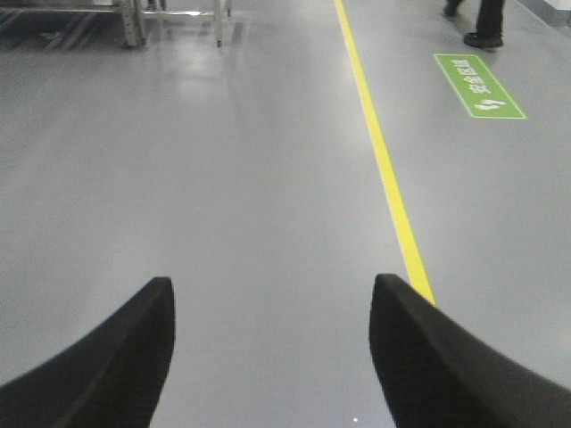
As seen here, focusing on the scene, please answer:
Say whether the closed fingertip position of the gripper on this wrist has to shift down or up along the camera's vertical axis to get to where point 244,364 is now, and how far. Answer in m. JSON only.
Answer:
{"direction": "down", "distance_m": 0.386}

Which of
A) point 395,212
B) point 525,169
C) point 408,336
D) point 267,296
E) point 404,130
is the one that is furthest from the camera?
point 404,130

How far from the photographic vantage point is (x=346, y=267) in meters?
1.325

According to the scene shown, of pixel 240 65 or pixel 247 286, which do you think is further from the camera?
pixel 240 65

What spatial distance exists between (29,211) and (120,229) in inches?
17.69

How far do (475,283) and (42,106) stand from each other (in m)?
1.904

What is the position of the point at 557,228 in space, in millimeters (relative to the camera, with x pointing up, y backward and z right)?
(-116, -1483, 943)

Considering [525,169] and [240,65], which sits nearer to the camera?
[525,169]

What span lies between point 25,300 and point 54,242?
217mm

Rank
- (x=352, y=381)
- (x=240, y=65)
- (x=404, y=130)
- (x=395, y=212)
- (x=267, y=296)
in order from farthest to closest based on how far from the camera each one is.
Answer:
(x=240, y=65)
(x=404, y=130)
(x=395, y=212)
(x=267, y=296)
(x=352, y=381)

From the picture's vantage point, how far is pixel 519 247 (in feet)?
4.651

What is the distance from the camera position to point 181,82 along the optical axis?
2.206 meters

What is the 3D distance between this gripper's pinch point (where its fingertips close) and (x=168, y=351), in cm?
3.9

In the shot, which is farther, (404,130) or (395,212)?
(404,130)

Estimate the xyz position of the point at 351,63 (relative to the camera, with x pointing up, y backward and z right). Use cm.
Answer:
(72.4, -245.6, 42.9)

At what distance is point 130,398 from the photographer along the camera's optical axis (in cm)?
8.4

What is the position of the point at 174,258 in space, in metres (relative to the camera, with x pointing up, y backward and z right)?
(-0.193, -1.325, -0.301)

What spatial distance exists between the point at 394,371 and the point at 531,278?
4.656 feet

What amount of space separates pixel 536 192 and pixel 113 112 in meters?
1.567

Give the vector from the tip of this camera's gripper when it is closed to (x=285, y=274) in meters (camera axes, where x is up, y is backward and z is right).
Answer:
(-0.206, -1.175, 0.030)

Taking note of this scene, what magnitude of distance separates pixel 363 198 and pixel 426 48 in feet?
5.031

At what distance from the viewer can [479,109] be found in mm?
2089

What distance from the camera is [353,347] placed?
3.668 ft

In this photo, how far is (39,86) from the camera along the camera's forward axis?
2.199 metres

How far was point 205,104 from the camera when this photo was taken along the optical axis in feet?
6.736

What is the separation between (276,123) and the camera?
1955 millimetres

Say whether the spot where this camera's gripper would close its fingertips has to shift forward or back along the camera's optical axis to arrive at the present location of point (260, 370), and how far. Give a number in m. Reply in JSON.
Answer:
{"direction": "forward", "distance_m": 0.948}
